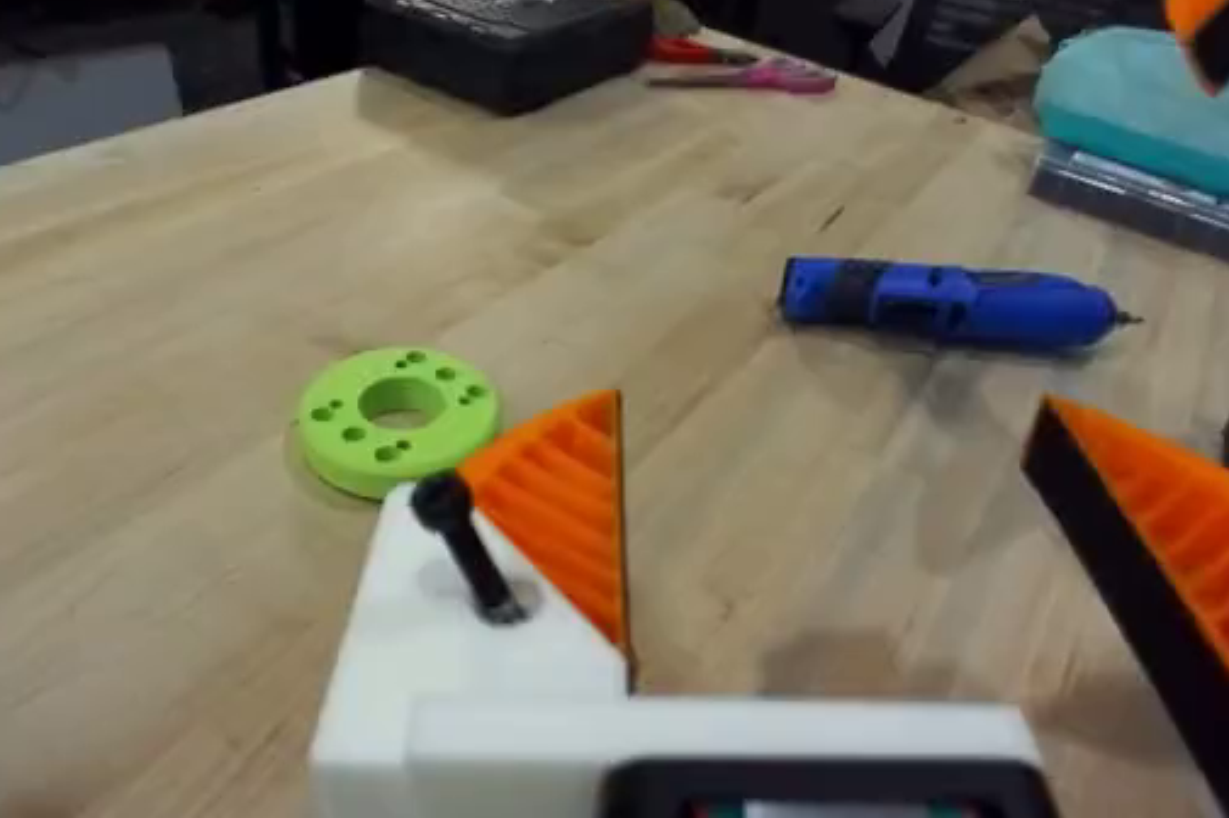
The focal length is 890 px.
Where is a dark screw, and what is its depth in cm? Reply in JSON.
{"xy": [466, 546], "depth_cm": 12.7}
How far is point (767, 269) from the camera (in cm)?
58.7
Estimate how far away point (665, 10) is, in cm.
94.0
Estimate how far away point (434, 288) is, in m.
0.514
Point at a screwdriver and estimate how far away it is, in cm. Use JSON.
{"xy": [940, 305], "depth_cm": 52.0}
